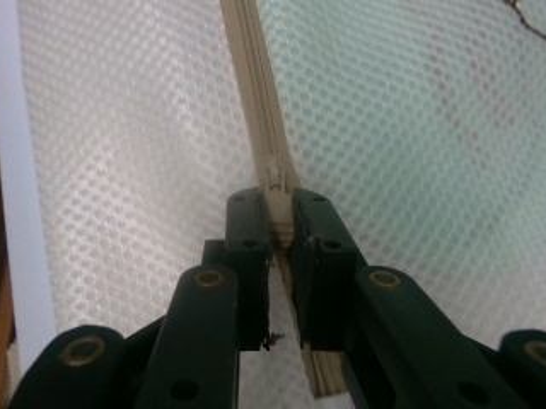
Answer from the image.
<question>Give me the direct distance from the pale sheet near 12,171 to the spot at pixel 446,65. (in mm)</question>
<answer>It comes to 165 mm.</answer>
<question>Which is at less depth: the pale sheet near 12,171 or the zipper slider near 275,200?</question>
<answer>The zipper slider.</answer>
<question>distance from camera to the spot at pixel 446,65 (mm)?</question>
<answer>146 mm, roughly.</answer>
